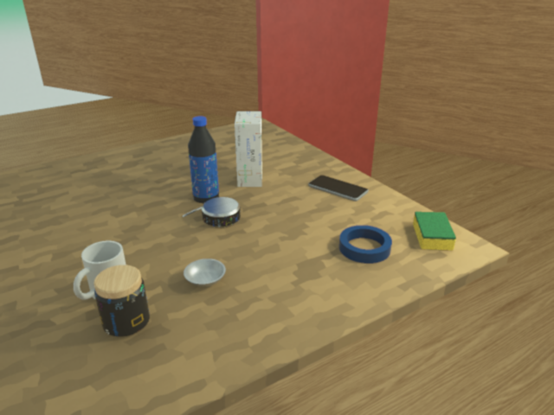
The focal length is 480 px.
By how much does the camera's distance to the bottle seen at 202,162 exceed its distance to the jar seen at 121,300 (centimeters)?
Answer:
by 36.6 centimetres
By how much does the camera's distance to the surface at 294,108 exceed its distance to the surface at 304,246 (centimeters)?
Answer:
by 138.1 centimetres
By how much does the camera's distance to the surface at 305,67 exceed its distance to the surface at 110,304 (centimeters)?
Answer:
by 157.5 centimetres
How far away does the can seen at 221,212 sit from the point where this was shot (centimeters)?
Answer:
I'd say 104.0 centimetres.
If I drew a straight line from the bottle seen at 202,162 to the can seen at 221,212, how long would it be (centimeters)?
Answer:
The distance is about 13.3 centimetres.
From where this photo was taken, how far away is the surface at 210,206 (centimeters)?
Answer:
About 106.4 centimetres from the camera.
Is the surface at 415,207 less than 200 centimetres from the camera?
Answer:
yes
Measure the surface at 210,206 to the surface at 110,304, straight line. (in centimeters)
Answer:
About 38.4 centimetres apart.
